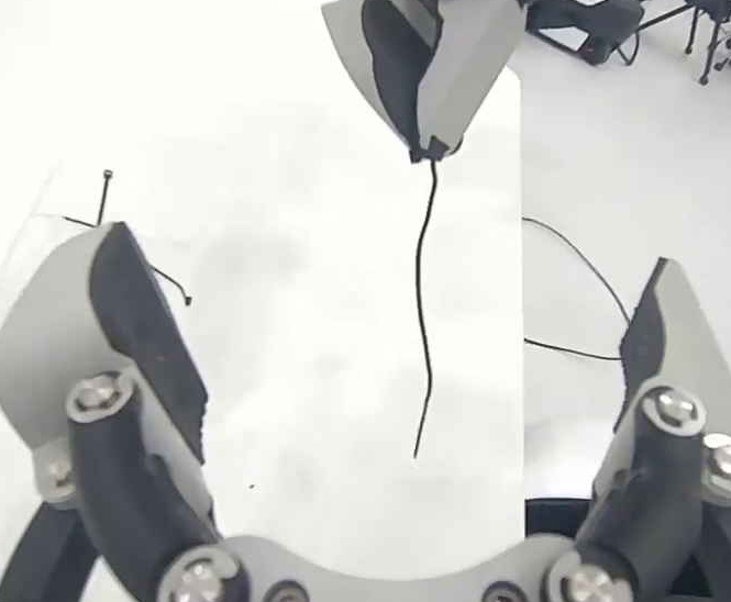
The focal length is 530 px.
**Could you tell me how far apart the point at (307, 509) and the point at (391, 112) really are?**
216 millimetres

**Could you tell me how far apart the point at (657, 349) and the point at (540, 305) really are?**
1246 millimetres

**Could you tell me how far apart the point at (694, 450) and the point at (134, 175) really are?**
369 millimetres

